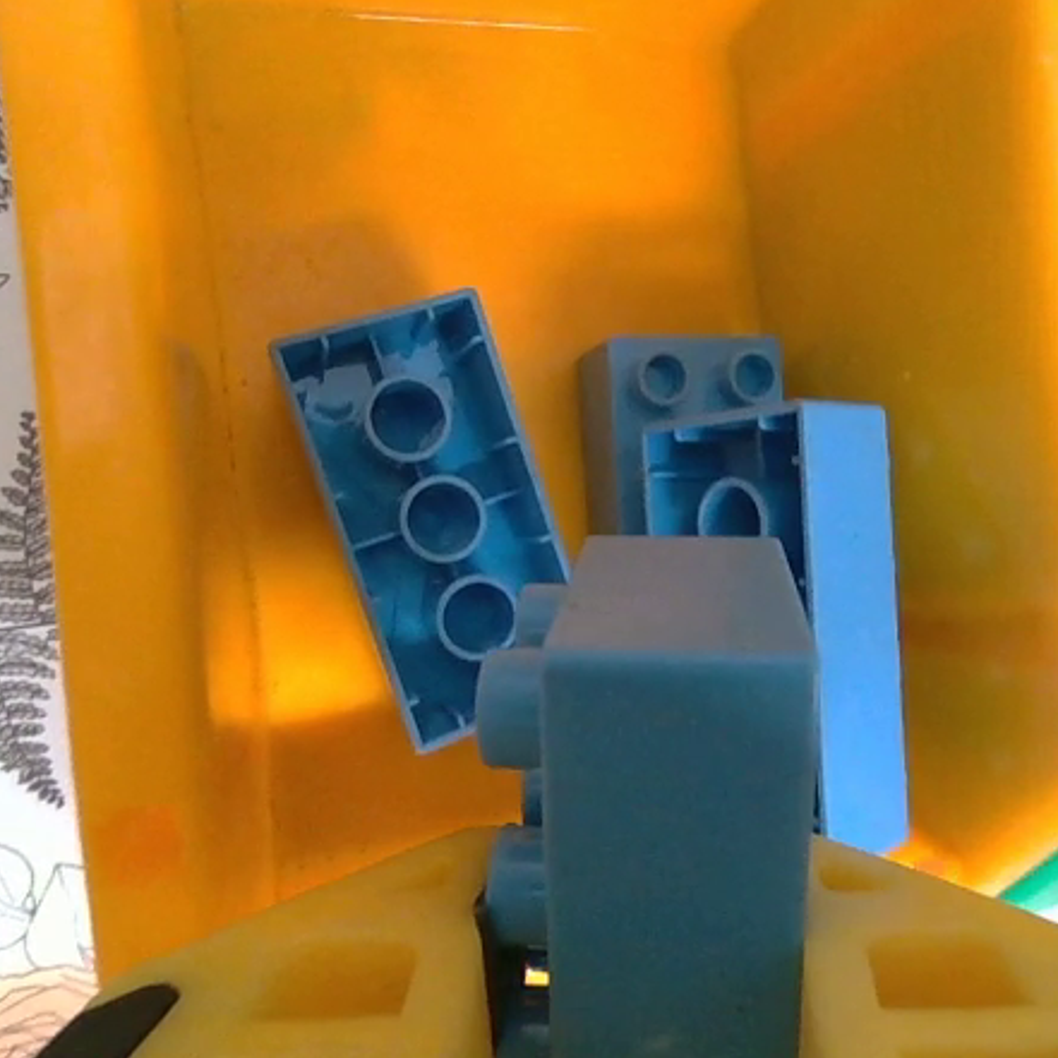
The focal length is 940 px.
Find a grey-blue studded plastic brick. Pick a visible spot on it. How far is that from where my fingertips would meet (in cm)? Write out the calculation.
Where the fingertips would meet: pixel (637, 878), depth ≈ 9.4 cm
Grey-blue studded plastic brick: pixel (672, 682), depth ≈ 6.2 cm
Forward = object depth − fingertip depth = 6.2 − 9.4 = -3.2 cm
Right of the fingertips ≈ 0.2 cm
Down from the fingertips ≈ -2.5 cm
Straight-line distance = √(forward² + right² + down²) = √((-3.2)² + 0.2² + (-2.5)²) = 4.1 cm
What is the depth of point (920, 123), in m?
0.13
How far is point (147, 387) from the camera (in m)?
0.08
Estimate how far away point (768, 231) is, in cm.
17.5
